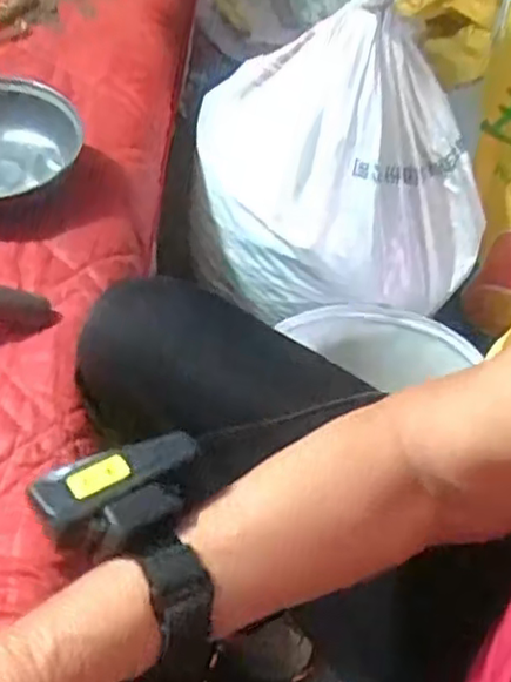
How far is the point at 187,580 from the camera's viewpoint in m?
0.32

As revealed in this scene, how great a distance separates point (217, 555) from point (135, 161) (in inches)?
19.10

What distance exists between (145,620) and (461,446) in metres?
0.15

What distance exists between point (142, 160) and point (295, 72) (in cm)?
16.9

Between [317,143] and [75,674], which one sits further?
[317,143]

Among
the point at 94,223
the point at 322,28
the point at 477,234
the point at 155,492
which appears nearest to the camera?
the point at 155,492

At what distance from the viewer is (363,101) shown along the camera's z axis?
0.74 meters

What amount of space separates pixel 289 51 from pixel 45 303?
40.0 cm

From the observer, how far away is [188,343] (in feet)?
1.65

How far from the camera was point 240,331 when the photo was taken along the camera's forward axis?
19.84 inches

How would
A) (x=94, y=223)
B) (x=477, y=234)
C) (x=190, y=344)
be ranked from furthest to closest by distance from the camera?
(x=477, y=234), (x=94, y=223), (x=190, y=344)

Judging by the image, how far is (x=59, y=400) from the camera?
0.51 m

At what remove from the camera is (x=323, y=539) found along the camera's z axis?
349mm

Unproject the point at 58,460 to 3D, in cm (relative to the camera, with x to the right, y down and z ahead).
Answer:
(-11.8, 7.2, 48.3)

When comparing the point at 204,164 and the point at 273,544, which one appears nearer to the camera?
the point at 273,544

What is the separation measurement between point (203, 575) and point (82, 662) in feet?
0.19

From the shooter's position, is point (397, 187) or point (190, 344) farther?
point (397, 187)

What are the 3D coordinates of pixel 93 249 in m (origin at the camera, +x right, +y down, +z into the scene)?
(-0.123, -0.069, 0.620)

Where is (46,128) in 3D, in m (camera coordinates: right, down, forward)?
(-0.173, -0.175, 0.683)

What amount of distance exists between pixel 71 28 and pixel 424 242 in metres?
0.46

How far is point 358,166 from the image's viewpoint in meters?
0.80

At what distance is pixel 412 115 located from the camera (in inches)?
31.64

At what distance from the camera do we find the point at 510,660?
1.227ft
